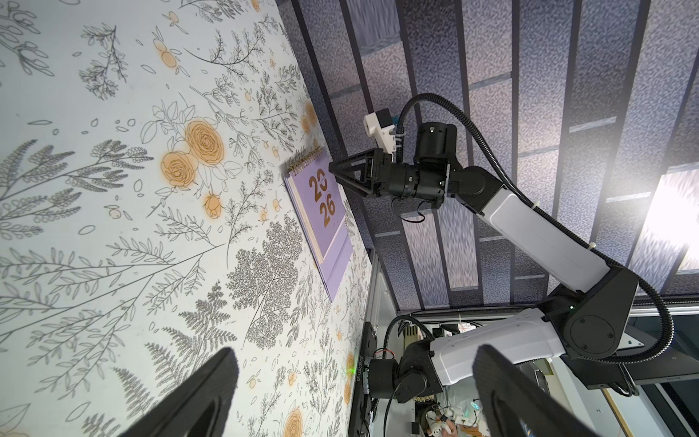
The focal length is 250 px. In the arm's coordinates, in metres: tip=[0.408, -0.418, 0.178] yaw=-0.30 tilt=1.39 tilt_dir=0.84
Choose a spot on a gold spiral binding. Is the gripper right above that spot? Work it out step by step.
Gold spiral binding: at (297, 167)
Spot straight below the gripper: (114, 375)
Offset right in the picture: about 0.094 m
Offset up in the picture: about 0.249 m
Picture right, in the arm's axes = (cos(yaw), sin(yaw)) = (cos(-0.30), sin(-0.30)) = (0.955, -0.296)
Picture up, in the arm's axes = (-sin(yaw), cos(yaw)) = (0.296, 0.955)
Move = offset right * picture right + offset up * picture up = 0.094 * (0.955, -0.296) + 0.249 * (0.296, 0.955) = (0.163, 0.210) m
New position = tip + move = (0.408, -0.418) + (0.163, 0.210) = (0.571, -0.208) m
Distance to move = sqrt(0.163^2 + 0.210^2) = 0.266 m
Lined up (within 0.02 m)? 0.266 >= 0.02, so no
